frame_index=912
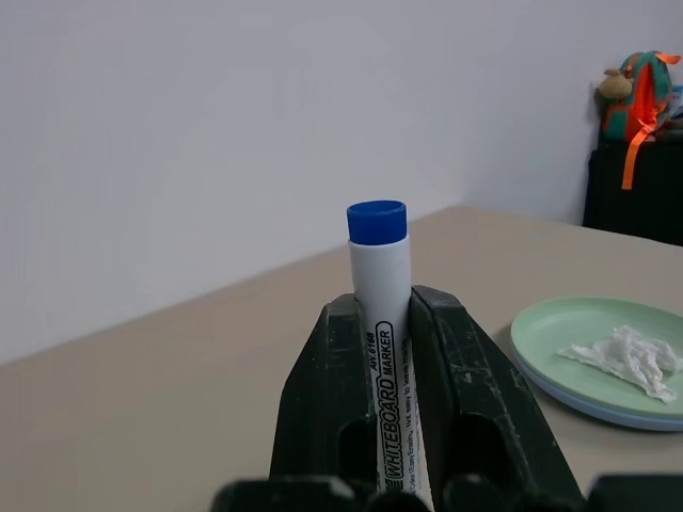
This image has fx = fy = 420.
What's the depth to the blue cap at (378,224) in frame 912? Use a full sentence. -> The depth of the blue cap at (378,224) in frame 912 is 0.088m.
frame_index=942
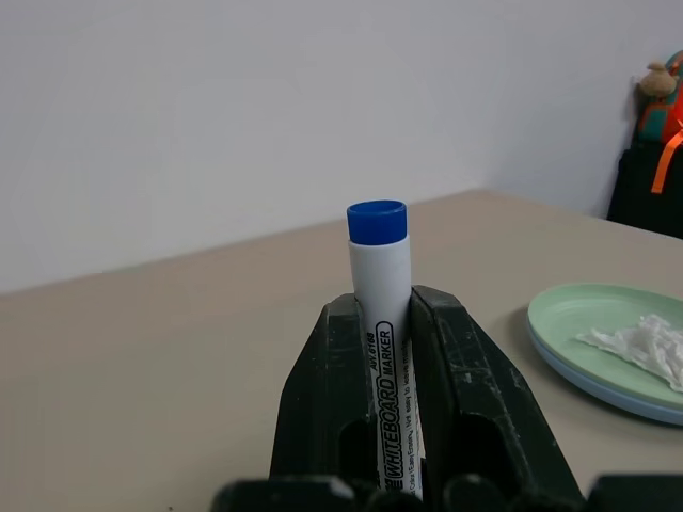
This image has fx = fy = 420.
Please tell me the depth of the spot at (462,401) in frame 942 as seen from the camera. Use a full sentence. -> The camera sees the spot at (462,401) in frame 942 at a depth of 0.061m.
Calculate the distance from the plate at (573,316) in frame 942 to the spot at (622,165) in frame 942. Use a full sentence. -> The actual distance between the plate at (573,316) in frame 942 and the spot at (622,165) in frame 942 is close to 0.857m.
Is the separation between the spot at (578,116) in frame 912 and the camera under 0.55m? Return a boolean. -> False
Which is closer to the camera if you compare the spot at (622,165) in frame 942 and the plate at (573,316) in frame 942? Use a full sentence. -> Of the two, the spot at (622,165) in frame 942 and the plate at (573,316) in frame 942, the one nearest the camera is the plate at (573,316) in frame 942.
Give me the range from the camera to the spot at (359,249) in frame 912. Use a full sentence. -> In camera coordinates, the spot at (359,249) in frame 912 has a depth of 0.091m.
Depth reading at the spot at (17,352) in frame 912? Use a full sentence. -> Judging by eye, the spot at (17,352) in frame 912 is 0.526m from the camera.
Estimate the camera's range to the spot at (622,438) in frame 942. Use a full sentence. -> The range from the camera to the spot at (622,438) in frame 942 is 0.295m.
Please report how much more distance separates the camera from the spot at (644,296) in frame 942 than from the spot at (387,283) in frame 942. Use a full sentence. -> The difference in camera distance, the spot at (644,296) in frame 942 minus the spot at (387,283) in frame 942, is 0.334m.
